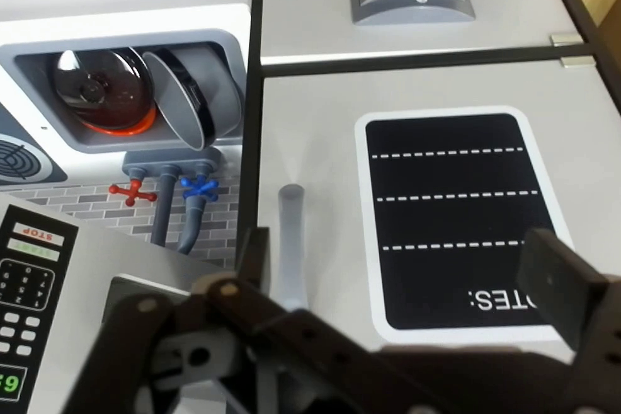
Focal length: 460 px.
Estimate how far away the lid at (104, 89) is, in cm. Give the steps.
Real size ≈ 11.1 cm
Opposite edges: (57, 92), (151, 87)
Size in the image = √((151 - 57)² + (92 - 87)²) = 94 px
Distance from the camera = focal length · real size / size in the image = 460 · 11.1 / 94 = 54.3 cm
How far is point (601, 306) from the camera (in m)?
0.105
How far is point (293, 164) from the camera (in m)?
0.347
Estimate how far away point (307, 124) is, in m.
0.365
